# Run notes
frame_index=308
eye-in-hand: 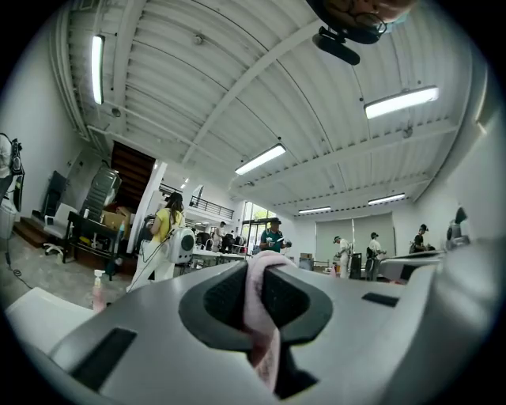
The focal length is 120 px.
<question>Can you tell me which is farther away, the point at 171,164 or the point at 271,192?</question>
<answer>That would be the point at 271,192.</answer>
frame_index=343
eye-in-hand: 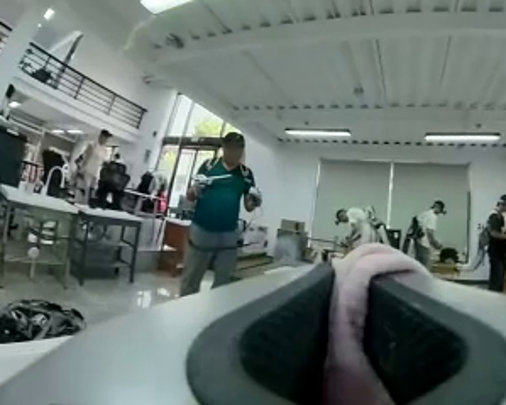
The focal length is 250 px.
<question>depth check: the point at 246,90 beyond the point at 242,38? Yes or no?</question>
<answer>yes</answer>
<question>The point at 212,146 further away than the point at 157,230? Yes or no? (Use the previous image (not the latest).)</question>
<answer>yes</answer>
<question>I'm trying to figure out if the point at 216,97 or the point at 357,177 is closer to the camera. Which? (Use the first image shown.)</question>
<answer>The point at 216,97, I think.</answer>
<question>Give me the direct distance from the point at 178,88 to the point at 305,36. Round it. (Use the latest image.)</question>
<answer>2.4 metres or so.</answer>
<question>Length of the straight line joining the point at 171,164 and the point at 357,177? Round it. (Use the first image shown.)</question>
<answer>It comes to 4.8 metres.</answer>
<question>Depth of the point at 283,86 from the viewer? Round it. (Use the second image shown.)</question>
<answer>3.6 metres or so.</answer>
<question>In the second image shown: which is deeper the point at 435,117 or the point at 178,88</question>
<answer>The point at 178,88, it's more distant.</answer>
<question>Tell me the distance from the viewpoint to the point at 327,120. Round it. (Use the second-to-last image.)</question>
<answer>Roughly 1.4 metres from the viewpoint.</answer>
